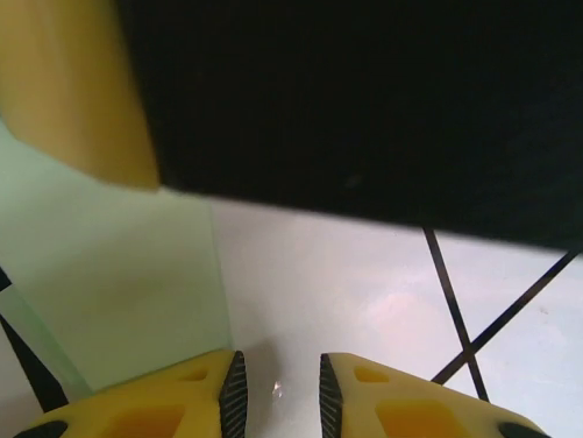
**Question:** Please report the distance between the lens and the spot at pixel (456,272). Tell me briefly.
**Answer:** Its depth is about 13.9 cm.

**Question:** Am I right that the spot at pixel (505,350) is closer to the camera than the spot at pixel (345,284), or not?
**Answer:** no

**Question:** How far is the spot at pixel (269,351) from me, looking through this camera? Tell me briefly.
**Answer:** The camera is 10.3 cm from the spot at pixel (269,351).

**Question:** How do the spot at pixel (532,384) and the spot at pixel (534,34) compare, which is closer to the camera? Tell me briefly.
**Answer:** Closer: the spot at pixel (534,34)

